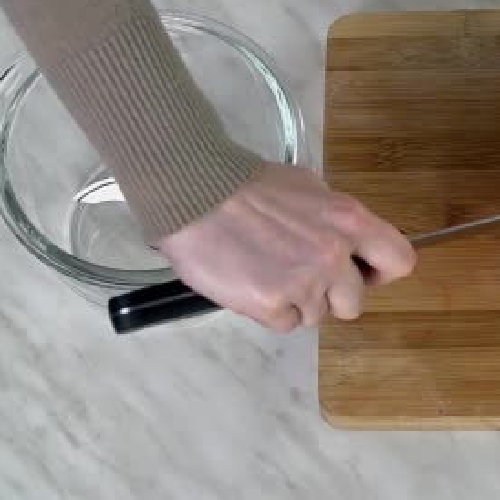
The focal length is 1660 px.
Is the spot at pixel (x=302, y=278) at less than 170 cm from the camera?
Yes
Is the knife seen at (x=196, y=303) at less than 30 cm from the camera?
No
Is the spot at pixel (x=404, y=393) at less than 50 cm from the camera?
No
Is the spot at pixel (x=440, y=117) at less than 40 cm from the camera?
No
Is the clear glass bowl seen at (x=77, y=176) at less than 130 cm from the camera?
Yes
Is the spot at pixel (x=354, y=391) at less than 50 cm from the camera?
No
